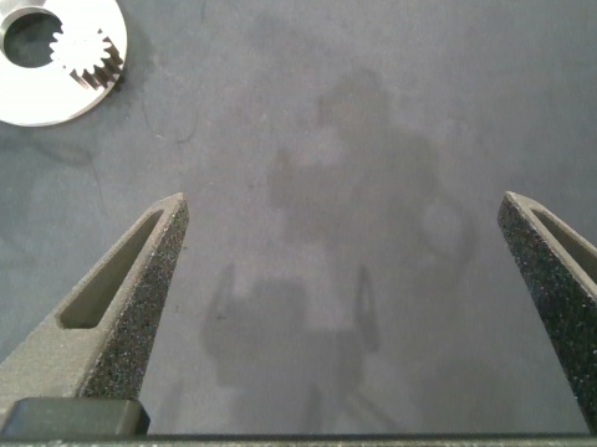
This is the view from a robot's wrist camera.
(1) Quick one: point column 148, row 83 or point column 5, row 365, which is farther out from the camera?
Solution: point column 148, row 83
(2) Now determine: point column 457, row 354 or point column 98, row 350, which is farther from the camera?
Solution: point column 457, row 354
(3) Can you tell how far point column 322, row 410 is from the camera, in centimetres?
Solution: 30.6
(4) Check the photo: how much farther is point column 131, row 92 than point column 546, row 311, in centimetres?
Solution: 22.6
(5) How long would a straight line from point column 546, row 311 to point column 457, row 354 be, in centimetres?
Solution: 24.2
